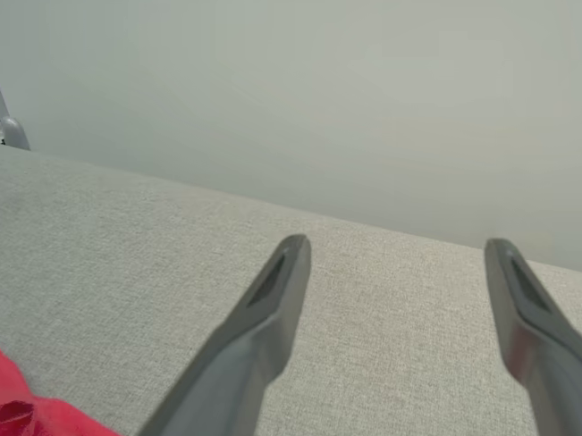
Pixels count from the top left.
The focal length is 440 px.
Query: what depth is point (519, 46) at
In millimetres, please.
Result: 479
Query: camera to point (553, 42) distance pls
In millimetres, please.
Result: 462
Query: Estimate the distance from the camera to point (568, 435). In millimetres, please.
Result: 59
Query: whats closer to the camera point (179, 243) or point (89, 361)
Result: point (89, 361)
Query: Between point (307, 364) and point (251, 135), which is nearer the lens?
Result: point (307, 364)
Query: How far would I have to move to get from point (568, 435) to point (179, 243) in a straight line, in millimetres?
Result: 389
Query: I need the actual distance from point (307, 364) to point (519, 46), not the on-screen one. In millimetres, please.
Result: 437
